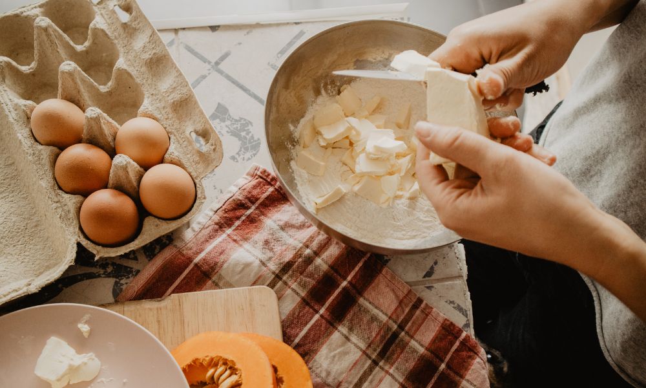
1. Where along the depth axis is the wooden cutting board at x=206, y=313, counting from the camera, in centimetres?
approximately 46.1cm
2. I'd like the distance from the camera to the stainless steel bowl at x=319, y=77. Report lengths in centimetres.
approximately 51.3cm
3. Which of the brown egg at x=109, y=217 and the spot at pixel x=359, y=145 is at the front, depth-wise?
the brown egg at x=109, y=217
